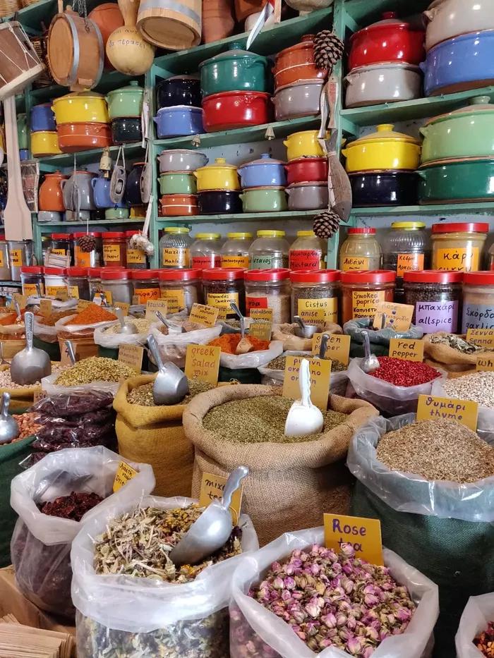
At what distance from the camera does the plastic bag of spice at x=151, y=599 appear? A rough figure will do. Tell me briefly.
111 cm from the camera.
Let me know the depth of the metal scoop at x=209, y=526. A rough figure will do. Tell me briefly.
Depth: 119 cm.
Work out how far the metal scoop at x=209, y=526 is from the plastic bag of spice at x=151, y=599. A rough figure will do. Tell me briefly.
Looks like 15 cm.
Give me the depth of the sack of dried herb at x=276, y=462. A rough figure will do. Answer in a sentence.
The sack of dried herb at x=276, y=462 sits about 135 cm away.
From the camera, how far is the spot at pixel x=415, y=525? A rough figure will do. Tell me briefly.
Depth: 124 cm.
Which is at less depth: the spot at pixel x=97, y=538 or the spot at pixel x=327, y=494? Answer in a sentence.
The spot at pixel x=97, y=538 is nearer the lens.
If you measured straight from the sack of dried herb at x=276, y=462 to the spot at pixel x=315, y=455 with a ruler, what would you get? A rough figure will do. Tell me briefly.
Somewhere around 8 cm.
